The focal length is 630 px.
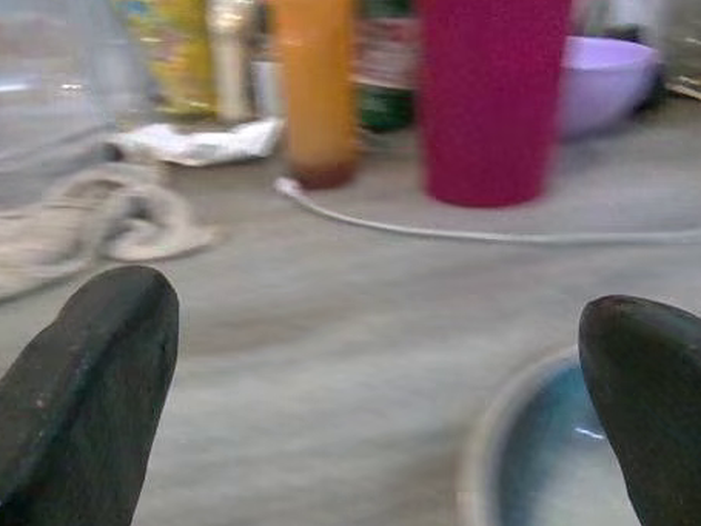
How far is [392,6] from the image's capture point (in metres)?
0.480

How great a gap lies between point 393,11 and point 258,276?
267 millimetres

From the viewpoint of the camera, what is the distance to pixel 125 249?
0.349 m

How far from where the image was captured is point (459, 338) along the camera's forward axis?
0.871ft

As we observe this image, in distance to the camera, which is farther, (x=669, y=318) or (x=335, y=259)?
(x=335, y=259)

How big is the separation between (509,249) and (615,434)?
0.253 metres

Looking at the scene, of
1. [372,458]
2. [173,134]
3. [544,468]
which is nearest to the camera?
[544,468]

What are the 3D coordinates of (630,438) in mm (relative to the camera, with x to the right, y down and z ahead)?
(39, 24, 86)

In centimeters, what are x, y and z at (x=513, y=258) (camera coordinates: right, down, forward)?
(8.5, -0.2, 32.7)

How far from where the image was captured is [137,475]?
8.4 cm

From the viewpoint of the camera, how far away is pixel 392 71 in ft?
1.660

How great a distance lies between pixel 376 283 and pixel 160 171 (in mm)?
220

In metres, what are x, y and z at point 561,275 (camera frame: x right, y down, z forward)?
(0.104, 0.006, 0.309)

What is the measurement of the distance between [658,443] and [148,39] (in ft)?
1.826

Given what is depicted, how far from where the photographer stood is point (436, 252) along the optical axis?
339 millimetres

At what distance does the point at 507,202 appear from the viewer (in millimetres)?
383

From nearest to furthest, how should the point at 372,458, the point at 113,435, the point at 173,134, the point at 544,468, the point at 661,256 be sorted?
the point at 113,435
the point at 544,468
the point at 372,458
the point at 661,256
the point at 173,134

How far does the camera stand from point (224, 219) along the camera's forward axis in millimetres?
391

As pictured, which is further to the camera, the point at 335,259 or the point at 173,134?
the point at 173,134

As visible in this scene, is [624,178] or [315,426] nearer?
[315,426]

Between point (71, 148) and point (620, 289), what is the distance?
339 millimetres

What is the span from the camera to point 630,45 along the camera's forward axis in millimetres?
507

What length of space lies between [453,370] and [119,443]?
7.31 inches
